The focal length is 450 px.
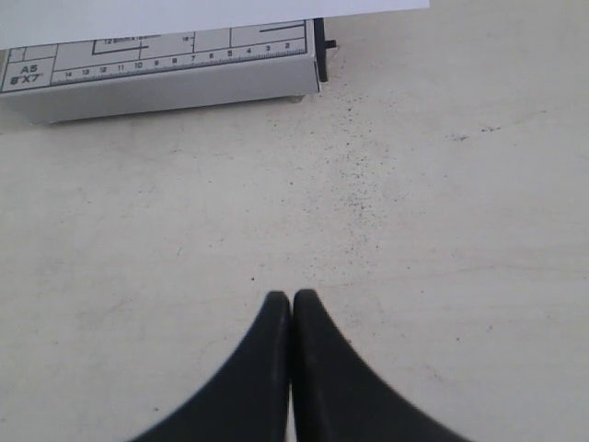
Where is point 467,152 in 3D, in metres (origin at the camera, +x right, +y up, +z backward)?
(0.087, 0.025, -0.227)

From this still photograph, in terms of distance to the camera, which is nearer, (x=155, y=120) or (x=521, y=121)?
(x=521, y=121)

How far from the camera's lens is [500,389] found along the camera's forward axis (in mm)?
188

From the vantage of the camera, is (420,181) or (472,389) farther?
(420,181)

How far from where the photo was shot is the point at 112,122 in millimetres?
267

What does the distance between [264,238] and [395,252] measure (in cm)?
6.4

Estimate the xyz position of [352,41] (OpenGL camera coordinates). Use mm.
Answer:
(34, 92, -261)

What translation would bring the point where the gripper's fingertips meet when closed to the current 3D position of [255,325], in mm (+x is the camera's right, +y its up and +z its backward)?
(-7, 6, 24)

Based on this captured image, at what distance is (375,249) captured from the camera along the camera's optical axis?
217mm

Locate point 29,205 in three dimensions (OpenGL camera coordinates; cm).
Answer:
(-14.7, -0.2, -25.6)

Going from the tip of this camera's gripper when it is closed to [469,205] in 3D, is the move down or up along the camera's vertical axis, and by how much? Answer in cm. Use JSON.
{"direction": "up", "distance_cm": 3.0}

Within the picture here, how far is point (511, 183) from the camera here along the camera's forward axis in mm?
218

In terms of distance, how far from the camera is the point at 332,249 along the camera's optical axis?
220 mm

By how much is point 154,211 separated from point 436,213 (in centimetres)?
14.5

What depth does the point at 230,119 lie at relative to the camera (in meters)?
0.26

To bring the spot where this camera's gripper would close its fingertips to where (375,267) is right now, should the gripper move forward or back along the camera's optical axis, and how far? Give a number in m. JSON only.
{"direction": "forward", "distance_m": 0.094}

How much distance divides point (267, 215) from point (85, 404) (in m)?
0.12

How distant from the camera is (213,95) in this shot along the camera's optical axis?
9.65 inches

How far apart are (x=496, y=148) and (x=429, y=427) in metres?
0.19

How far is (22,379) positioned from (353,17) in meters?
0.26

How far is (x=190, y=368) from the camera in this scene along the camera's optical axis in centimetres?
21.1

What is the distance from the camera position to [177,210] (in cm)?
24.1

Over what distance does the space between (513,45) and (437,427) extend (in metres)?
0.23

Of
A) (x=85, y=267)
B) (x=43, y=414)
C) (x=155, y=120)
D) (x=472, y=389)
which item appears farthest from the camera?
(x=155, y=120)

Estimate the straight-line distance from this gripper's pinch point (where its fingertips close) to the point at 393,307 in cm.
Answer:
9.9

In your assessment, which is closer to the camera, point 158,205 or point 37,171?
point 158,205

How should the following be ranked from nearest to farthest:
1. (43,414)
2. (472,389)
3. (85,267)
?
(472,389) < (43,414) < (85,267)
